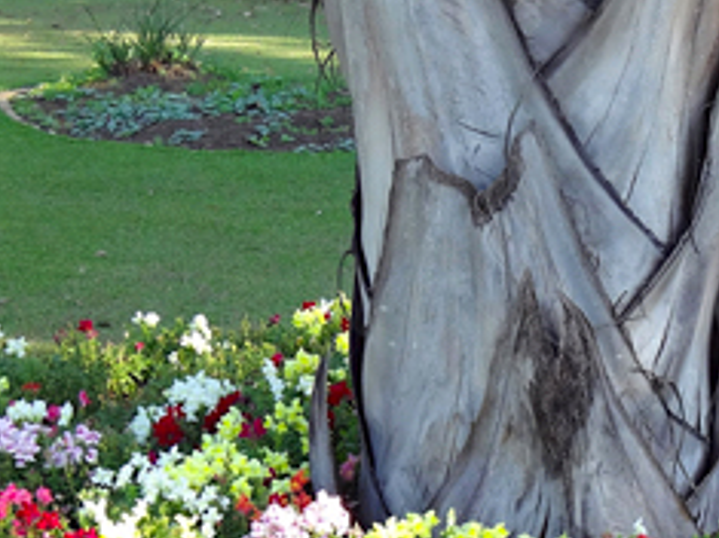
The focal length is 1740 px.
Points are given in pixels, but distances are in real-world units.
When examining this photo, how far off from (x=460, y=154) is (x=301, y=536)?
906 mm

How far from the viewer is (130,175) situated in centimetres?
909

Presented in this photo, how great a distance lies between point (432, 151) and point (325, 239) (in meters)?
4.06

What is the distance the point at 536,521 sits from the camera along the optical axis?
384 centimetres

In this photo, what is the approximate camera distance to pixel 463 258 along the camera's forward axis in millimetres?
3736

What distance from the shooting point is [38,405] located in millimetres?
4710

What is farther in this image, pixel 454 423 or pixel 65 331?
pixel 65 331

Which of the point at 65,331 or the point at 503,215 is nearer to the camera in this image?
the point at 503,215

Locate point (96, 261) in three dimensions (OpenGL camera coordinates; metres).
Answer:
(-1.11, 0.03, -7.47)

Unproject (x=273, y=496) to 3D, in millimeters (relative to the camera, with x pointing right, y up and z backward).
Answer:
(-200, -535, -4077)

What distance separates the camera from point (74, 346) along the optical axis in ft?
17.8

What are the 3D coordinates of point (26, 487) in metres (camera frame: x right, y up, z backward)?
(-0.83, -0.55, -4.37)

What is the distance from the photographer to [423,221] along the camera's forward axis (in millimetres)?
3760

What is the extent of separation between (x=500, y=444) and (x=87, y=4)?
12679 mm

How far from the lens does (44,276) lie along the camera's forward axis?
728cm

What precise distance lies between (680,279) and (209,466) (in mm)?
1255

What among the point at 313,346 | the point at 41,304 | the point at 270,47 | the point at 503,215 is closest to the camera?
the point at 503,215

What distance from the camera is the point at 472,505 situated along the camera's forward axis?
3.87 metres

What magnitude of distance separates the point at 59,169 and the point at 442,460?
5663 millimetres

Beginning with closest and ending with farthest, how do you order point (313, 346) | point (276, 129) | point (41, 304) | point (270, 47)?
point (313, 346), point (41, 304), point (276, 129), point (270, 47)

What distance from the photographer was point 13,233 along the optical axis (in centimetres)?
793

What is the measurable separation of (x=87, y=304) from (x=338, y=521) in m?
3.19

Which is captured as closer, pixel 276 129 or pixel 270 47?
pixel 276 129
